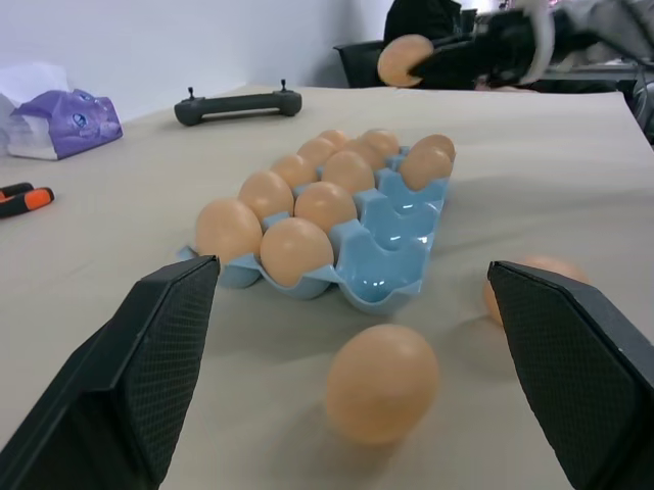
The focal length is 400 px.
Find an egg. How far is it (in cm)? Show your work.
Pixel: (382, 380)
Edge pixels: (336, 429), (424, 340)
Size in pixels = √((424 - 336)² + (429 - 340)²) = 125 px
True size ≈ 4.6 cm
Distance from the camera = focal length × true size / size in pixels = 400 × 4.6 / 125 = 14.7 cm
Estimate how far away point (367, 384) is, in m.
0.137
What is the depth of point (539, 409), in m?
0.080
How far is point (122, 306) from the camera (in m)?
0.071
